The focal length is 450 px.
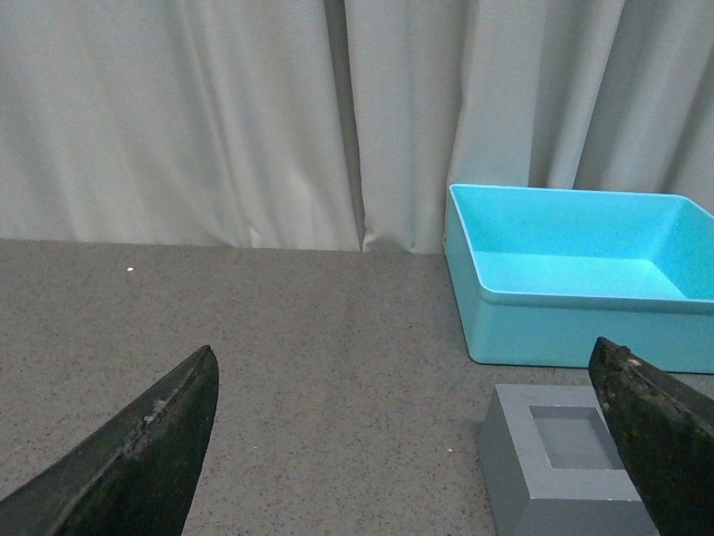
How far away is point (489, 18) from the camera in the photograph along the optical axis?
46.6cm

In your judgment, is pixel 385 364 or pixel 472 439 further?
pixel 385 364

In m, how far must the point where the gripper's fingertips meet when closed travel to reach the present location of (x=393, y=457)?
0.303

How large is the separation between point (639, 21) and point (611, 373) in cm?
58.1

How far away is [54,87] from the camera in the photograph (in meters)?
0.538

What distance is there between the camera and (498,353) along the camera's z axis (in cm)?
45.2

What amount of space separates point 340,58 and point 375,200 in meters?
0.174

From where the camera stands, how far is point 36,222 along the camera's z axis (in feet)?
2.105

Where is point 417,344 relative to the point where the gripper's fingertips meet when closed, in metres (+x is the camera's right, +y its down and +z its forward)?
(0.057, 0.058, 0.387)

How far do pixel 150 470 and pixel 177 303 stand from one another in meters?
0.502

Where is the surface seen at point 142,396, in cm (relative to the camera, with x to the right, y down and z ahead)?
(-3.8, 2.2, 7.8)

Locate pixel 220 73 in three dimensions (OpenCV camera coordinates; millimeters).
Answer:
(-161, -239, 524)

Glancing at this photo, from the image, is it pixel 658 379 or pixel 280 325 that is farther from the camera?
pixel 280 325

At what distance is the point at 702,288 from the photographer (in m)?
0.551

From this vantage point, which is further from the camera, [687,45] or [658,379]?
[687,45]

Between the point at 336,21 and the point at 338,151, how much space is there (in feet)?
0.477

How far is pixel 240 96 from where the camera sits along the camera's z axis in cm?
54.2

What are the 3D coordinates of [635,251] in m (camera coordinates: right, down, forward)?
(0.407, -0.033, 0.644)

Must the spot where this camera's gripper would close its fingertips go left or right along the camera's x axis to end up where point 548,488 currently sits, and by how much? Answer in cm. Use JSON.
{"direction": "right", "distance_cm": 10.7}

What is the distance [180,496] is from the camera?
8.1cm

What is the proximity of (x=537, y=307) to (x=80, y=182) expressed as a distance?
60.0 cm

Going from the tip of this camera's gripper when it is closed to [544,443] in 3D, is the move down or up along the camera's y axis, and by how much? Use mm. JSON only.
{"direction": "down", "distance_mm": 105}

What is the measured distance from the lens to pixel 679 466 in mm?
75

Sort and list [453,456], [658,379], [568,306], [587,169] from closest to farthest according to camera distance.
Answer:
[658,379] < [453,456] < [568,306] < [587,169]

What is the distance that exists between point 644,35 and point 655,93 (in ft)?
0.222

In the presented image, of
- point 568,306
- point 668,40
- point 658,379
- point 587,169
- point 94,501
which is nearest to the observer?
point 94,501

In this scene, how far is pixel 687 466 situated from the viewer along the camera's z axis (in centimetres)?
7.4
